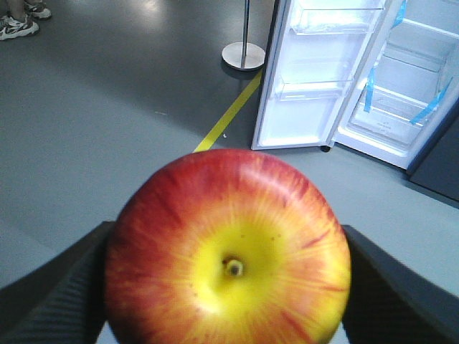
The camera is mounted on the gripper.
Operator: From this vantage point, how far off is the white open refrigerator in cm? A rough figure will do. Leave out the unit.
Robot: 163
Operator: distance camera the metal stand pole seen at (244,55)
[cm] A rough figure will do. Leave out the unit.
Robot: 214
